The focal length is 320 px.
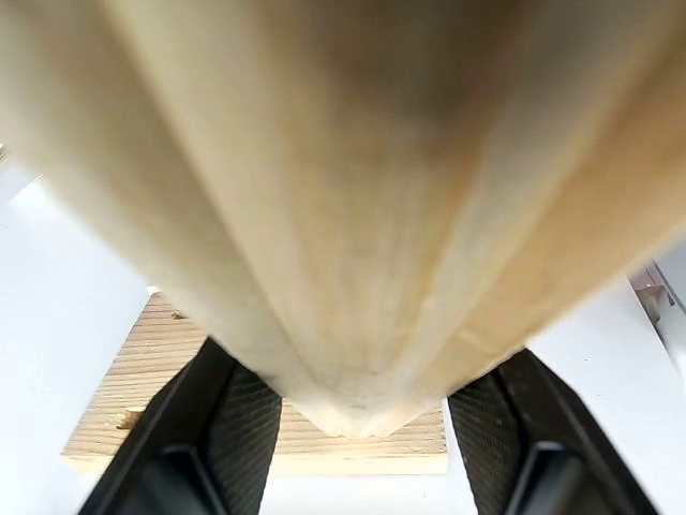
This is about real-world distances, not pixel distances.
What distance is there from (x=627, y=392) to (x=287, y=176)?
25.7 centimetres

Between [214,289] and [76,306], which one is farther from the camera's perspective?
[76,306]

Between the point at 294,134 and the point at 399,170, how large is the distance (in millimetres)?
12

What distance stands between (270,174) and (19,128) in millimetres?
46

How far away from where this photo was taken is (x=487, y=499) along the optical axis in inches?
2.59

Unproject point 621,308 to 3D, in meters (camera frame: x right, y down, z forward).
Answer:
(0.196, 0.022, 0.240)

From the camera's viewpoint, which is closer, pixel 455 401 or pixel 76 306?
pixel 455 401

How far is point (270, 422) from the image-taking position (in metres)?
0.074

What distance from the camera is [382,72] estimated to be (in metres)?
0.032

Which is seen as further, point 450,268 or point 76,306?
point 76,306

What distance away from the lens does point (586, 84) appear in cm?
3.3

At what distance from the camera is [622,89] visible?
3.3 cm

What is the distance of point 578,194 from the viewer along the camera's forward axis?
0.117ft

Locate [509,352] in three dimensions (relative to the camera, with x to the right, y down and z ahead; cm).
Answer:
(2.9, 1.4, 6.1)

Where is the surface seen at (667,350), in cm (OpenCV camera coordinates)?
(21.1, 4.8, 21.8)

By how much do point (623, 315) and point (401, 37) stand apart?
0.284 metres

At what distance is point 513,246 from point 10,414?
356 mm

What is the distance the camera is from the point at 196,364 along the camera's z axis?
0.062 m

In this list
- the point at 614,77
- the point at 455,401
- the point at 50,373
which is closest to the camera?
the point at 614,77

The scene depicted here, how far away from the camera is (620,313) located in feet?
0.780

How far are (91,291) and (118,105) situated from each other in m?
0.365

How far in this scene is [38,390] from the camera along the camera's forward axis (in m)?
0.250

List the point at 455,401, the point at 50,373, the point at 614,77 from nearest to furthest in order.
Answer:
1. the point at 614,77
2. the point at 455,401
3. the point at 50,373
